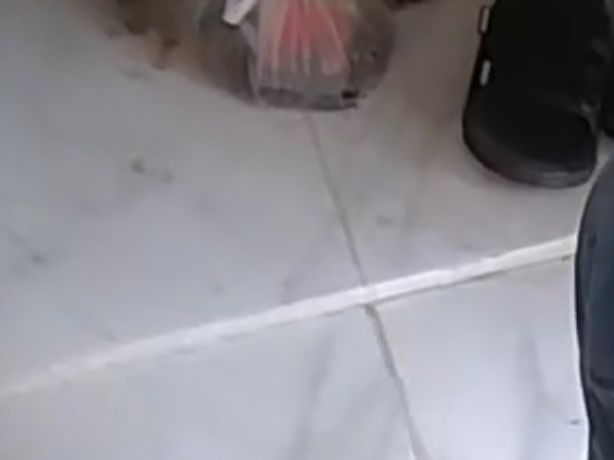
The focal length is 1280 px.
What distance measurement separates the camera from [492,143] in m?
0.947

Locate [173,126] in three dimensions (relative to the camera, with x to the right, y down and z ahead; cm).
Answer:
(-10.5, -8.1, 103.7)

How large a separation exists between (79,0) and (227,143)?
205mm

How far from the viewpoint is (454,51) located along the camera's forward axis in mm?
1057

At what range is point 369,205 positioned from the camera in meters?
0.975

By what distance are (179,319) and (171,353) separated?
26 millimetres

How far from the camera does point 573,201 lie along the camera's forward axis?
38.22 inches

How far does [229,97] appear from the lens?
3.410ft

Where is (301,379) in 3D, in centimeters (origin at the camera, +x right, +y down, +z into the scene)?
(-0.4, 10.8, 92.4)

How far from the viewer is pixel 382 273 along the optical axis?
947 mm

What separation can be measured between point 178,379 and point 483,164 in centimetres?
27.7

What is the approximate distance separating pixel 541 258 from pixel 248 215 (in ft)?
0.738

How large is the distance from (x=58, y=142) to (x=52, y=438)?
0.248 metres

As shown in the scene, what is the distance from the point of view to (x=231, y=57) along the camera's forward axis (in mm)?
1039

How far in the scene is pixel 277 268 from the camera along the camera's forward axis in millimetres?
954

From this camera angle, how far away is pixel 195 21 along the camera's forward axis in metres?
1.066

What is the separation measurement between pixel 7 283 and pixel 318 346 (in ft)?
0.776

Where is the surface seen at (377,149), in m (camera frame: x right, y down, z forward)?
(0.056, -0.063, 1.007)
